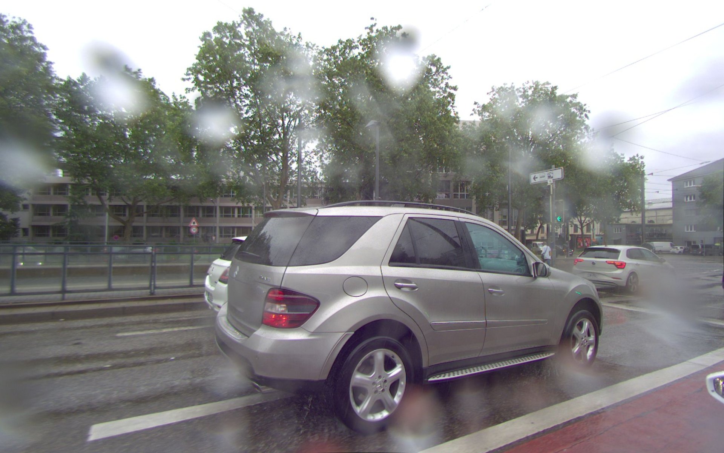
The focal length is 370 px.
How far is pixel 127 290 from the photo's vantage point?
7.42 m

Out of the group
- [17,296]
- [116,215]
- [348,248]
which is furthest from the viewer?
[116,215]

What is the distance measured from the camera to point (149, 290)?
7492mm

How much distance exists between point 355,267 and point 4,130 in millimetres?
31061

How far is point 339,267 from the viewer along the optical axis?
2.80m

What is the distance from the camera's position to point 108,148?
137 feet

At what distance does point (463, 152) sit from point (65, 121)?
45.8 metres

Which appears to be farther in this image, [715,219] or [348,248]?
[715,219]

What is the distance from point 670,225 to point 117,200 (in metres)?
103

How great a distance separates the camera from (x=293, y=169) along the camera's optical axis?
37786 millimetres

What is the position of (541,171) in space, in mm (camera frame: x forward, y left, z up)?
(15357, -7301, 2278)

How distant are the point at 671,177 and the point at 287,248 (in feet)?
321

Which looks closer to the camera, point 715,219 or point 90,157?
point 90,157

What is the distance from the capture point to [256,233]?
2.48 metres

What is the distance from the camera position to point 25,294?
6.74 meters

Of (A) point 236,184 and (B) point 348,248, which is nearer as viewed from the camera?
(B) point 348,248

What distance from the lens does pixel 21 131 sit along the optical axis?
24.8m

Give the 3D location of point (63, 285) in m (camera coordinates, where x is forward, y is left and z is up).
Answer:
(6.87, 5.58, -1.00)

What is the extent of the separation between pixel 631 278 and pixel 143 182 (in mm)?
48096

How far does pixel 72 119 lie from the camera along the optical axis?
40644 mm

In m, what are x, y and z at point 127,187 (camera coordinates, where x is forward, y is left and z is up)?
(42.64, 27.26, 4.63)

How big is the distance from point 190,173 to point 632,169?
242 feet

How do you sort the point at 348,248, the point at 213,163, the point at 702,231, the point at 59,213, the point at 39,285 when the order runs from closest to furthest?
the point at 348,248 → the point at 39,285 → the point at 213,163 → the point at 59,213 → the point at 702,231
